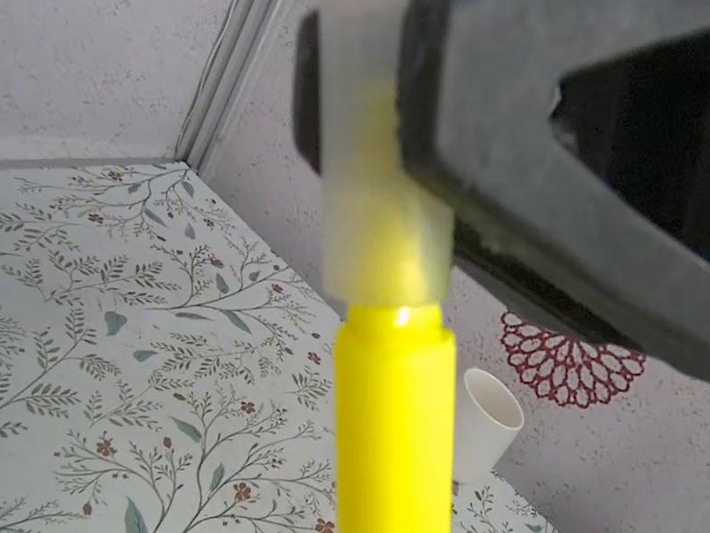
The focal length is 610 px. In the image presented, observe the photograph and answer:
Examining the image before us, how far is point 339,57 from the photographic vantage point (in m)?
0.067

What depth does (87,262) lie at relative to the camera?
0.597 meters

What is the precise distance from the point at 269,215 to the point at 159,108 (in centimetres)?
17.9

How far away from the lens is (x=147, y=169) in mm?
779

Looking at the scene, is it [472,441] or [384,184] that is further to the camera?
[472,441]

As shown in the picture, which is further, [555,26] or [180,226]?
[180,226]

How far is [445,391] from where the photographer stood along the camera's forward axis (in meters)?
0.069

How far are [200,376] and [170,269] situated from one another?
0.140 meters

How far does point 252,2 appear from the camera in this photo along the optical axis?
0.806 meters

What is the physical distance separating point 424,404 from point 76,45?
0.710 meters

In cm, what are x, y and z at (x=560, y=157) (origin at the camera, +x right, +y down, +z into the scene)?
(2.2, -1.1, 6.6)

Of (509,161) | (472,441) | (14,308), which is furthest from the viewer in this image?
(472,441)

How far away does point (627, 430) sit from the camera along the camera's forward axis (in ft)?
2.202

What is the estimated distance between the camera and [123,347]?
1.759 feet

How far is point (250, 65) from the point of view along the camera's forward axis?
0.835 metres

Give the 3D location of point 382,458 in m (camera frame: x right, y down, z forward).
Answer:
(0.003, 0.021, 0.067)

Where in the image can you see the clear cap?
[378,246]

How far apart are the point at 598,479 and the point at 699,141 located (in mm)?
694

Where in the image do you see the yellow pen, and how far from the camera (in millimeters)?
(392, 502), 67 millimeters
